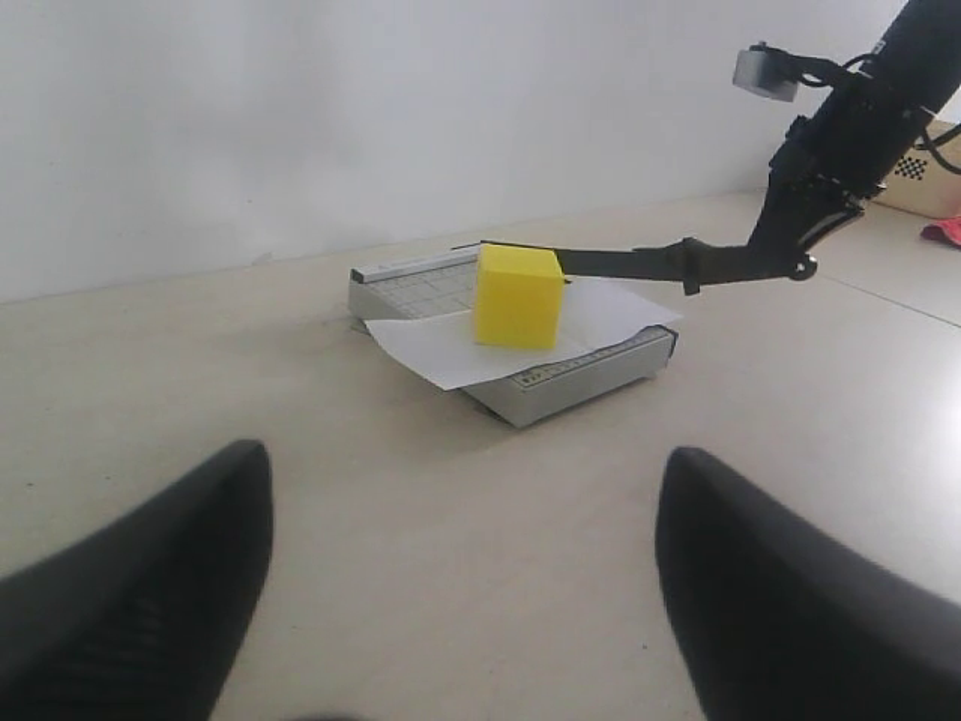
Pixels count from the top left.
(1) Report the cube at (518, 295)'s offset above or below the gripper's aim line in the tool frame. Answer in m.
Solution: 0.094 meters down
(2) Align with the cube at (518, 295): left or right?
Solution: right
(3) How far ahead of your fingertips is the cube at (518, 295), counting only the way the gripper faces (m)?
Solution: approx. 0.406 meters
